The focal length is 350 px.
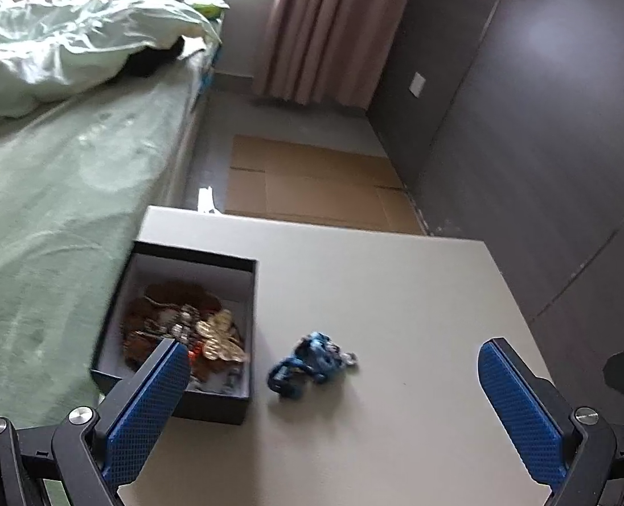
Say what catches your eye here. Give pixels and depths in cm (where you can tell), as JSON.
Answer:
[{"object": "open black box", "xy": [184, 327], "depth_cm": 24.8}, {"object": "green sheet", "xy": [5, 214]}, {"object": "white table", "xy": [386, 299], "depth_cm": 35.4}, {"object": "gold butterfly brooch", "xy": [221, 336], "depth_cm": 24.9}, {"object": "dark wardrobe wall", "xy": [586, 100], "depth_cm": 54.9}]

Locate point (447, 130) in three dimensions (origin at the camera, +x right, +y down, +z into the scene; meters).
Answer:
(0.461, -0.420, 1.088)

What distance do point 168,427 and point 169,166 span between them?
0.437 meters

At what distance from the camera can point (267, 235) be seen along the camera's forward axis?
0.377 meters

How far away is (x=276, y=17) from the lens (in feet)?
4.143

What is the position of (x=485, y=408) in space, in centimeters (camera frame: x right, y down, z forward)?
(16.3, 15.1, 28.2)

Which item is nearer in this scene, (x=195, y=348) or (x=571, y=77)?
(x=195, y=348)

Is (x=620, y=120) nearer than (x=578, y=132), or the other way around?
(x=620, y=120)

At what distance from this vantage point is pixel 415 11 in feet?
4.135

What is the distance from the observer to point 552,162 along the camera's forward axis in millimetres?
667

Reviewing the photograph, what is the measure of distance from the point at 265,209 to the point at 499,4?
1.017 meters

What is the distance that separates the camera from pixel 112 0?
2.344 ft

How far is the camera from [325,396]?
0.268m

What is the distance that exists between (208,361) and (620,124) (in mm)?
811

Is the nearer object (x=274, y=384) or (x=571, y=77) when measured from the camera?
(x=274, y=384)

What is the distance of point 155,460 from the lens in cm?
19.6

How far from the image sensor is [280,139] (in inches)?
55.29

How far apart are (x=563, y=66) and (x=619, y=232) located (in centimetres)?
42.8
